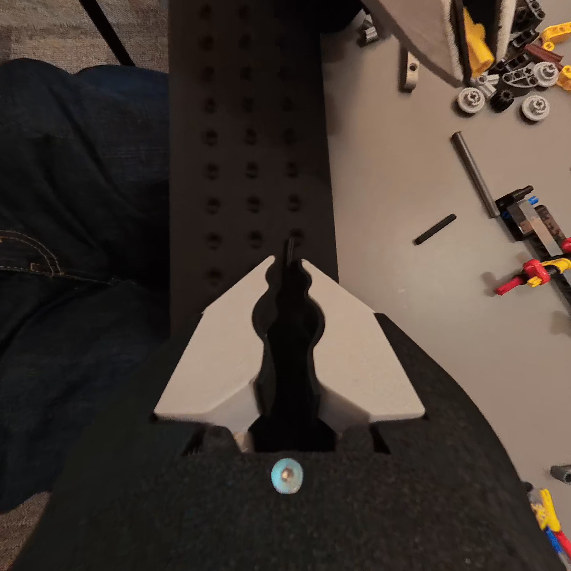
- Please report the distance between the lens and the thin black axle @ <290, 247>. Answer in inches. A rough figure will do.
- roughly 6 in
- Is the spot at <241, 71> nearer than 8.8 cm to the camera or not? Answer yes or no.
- no
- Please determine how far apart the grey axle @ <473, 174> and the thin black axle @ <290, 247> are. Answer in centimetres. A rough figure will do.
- roughly 14 cm
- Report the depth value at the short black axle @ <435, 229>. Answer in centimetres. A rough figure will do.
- roughly 17 cm
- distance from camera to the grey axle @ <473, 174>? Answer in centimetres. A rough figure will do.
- roughly 18 cm
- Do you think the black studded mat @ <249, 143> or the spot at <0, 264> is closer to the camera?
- the black studded mat @ <249, 143>
